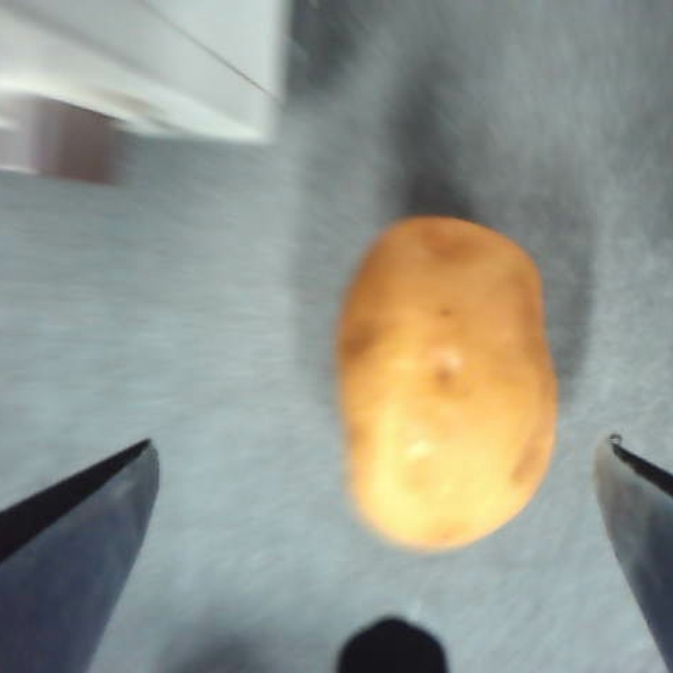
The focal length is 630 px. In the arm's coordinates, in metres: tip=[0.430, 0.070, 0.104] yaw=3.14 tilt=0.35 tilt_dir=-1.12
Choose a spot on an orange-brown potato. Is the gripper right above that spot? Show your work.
Orange-brown potato: pixel (446, 380)
Spot straight below the gripper: (396, 435)
Offset right in the image ≈ 0.012 m
Offset up in the image ≈ 0.014 m
Image right, in the arm's axes = (cos(yaw), sin(yaw)) = (cos(3.14), sin(3.14)) = (-1.000, 0.002)
Image up, in the arm's axes = (-sin(yaw), cos(yaw)) = (-0.002, -1.000)
Move = offset right * image right + offset up * image up = 0.012 * (-1.000, 0.002) + 0.014 * (-0.002, -1.000) = (-0.012, -0.014) m
Goal = tip + move = (0.430, 0.070) + (-0.012, -0.014) = (0.418, 0.056) m
Length of the move = sqrt((-0.012)^2 + (-0.014)^2) = 0.018 m
Lined up (within 0.02 m)? 0.018 < 0.02, so yes
